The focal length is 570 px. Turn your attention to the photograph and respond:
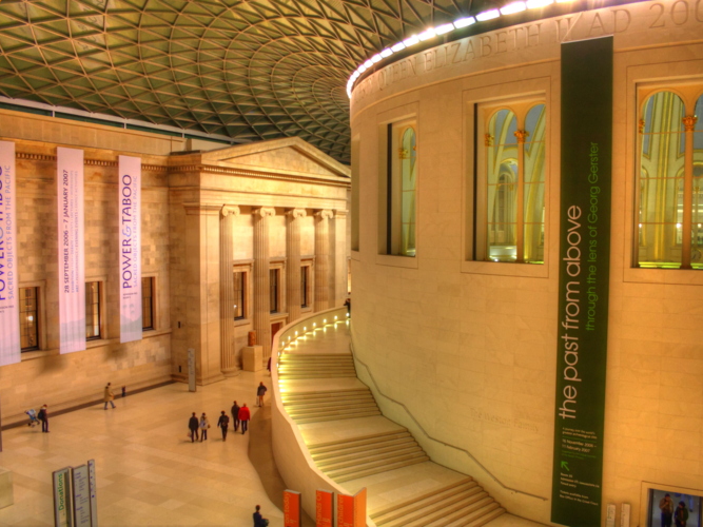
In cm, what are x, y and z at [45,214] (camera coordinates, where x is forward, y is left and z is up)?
(2322, 1244, 200)

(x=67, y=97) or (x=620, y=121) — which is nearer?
(x=620, y=121)

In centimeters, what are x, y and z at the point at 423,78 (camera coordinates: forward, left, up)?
(1710, -214, 553)

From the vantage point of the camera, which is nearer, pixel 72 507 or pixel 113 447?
pixel 72 507

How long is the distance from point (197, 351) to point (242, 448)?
30.1ft

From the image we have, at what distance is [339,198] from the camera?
126ft

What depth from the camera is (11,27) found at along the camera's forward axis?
23544 millimetres

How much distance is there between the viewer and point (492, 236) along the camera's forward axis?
20711mm

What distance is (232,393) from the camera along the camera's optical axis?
26647 mm

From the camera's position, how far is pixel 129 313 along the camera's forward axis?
2569 cm

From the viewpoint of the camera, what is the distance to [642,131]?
543 inches

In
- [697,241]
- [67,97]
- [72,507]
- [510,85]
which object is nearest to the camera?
[72,507]

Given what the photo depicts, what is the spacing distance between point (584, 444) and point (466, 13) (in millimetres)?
12363

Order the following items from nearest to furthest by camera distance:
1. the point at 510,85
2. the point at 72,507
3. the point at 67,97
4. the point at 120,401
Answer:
the point at 72,507 → the point at 510,85 → the point at 120,401 → the point at 67,97

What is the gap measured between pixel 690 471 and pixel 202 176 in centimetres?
2297

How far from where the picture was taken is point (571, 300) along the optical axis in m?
14.1

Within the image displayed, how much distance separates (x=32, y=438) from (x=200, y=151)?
14652 millimetres

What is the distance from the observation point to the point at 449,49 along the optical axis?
16310 mm

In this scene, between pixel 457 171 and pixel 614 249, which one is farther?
pixel 457 171

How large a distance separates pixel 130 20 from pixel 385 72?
43.1ft

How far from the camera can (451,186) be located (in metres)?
16.5

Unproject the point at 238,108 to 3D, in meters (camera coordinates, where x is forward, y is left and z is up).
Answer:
(37.00, 7.30, 10.07)

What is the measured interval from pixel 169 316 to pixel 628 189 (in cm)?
2242
